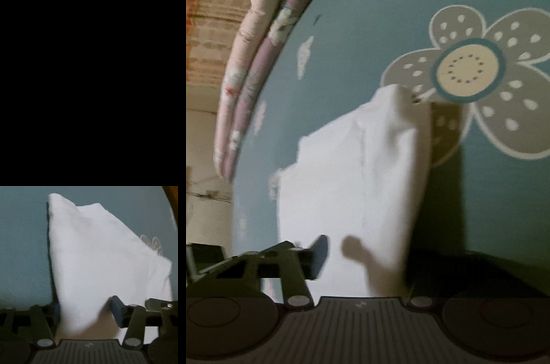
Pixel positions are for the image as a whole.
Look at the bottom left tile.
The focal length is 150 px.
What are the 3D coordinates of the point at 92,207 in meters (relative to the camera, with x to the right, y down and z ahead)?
(0.004, -0.089, 0.186)

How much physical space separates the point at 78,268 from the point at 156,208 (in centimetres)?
39.2

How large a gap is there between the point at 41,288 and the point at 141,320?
0.291 ft

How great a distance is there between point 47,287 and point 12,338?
0.07 m

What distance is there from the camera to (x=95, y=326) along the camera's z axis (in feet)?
0.50

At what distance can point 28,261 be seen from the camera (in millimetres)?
126

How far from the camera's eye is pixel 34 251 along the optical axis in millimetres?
131

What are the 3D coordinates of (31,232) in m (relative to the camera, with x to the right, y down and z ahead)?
(-0.055, -0.040, 0.131)

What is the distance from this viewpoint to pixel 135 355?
5.6 cm

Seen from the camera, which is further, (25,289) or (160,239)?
(160,239)

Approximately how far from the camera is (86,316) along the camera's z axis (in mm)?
146

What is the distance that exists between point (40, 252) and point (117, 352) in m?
0.11

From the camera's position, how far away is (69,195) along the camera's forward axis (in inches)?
6.71

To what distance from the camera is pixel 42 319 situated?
0.291 feet

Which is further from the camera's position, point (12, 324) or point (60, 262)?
point (60, 262)

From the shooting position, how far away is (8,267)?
0.11 meters

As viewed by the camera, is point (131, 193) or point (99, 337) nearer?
point (99, 337)
